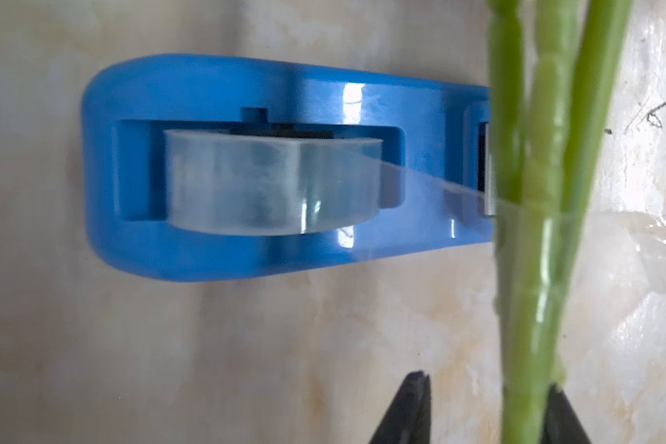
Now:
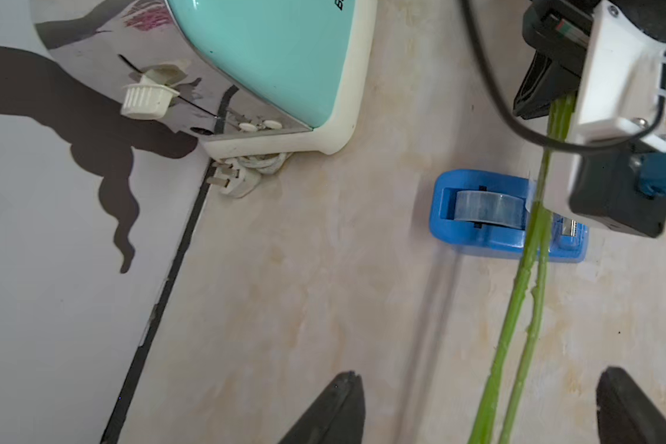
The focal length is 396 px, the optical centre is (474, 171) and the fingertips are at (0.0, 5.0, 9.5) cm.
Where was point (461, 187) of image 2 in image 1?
[182, 116]
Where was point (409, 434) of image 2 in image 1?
out of view
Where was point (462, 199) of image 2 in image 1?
[188, 162]
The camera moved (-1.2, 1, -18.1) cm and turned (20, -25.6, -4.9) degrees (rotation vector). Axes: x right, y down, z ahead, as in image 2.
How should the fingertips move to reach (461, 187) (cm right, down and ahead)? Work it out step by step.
Match in image 1: (182, 116)
Lens distortion: small
With the camera's turn undone = (182, 116) rotated by (-20, 25.6, 4.9) degrees = (398, 241)
Shift in x = 398 - 461 = -63 px
Pixels from centre = 398 - 474 = -76 px
Depth = (focal length * move right - pixels from centre * move ahead) / shift = (396 * (-1.2) - (-76) * (-18.1)) / (-63) = (-475.2 - 1375.6) / (-63) = -1850.8 / (-63) = 29.4 cm
Right of the camera = (x - centre x) * depth / focal length = (461 - 474) * 29.4 / 396 = -1.0 cm
Down from the camera = (y - centre y) * depth / focal length = (187 - 171) * 29.4 / 396 = 1.2 cm
From the fingertips = (right, down, depth) - fingertips = (-1.0, 1.2, 29.4) - (0.0, 5.0, 9.5) = (-1.0, -3.8, 19.9) cm
If I closed now, would that point be between the fingertips? no
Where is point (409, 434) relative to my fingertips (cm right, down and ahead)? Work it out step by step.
Match in image 1: out of view, so can't triangulate
Depth: about 30.5 cm
Right of the camera: about -5.0 cm
Down from the camera: about 19.1 cm
From the fingertips = (right, down, depth) - fingertips = (-5.0, 19.1, 30.5) - (0.0, 5.0, 9.5) = (-5.0, 14.1, 21.0) cm
If I closed now, would that point be between the fingertips? no
